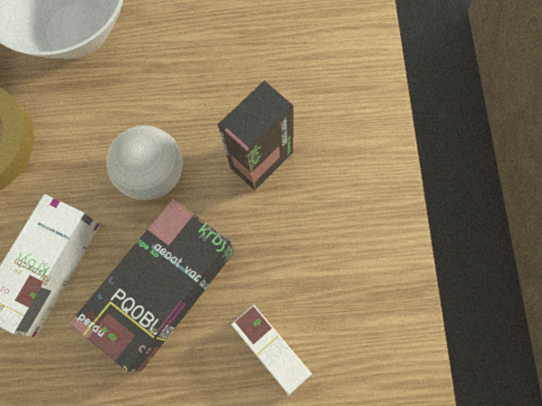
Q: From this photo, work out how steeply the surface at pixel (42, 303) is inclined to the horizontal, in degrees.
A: 90°
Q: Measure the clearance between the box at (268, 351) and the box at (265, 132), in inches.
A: 4.3 in
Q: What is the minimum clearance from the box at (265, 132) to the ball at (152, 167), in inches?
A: 1.6 in
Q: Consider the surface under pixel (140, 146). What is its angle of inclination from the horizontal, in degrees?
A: 9°
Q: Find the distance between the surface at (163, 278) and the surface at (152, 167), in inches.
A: 3.7 in
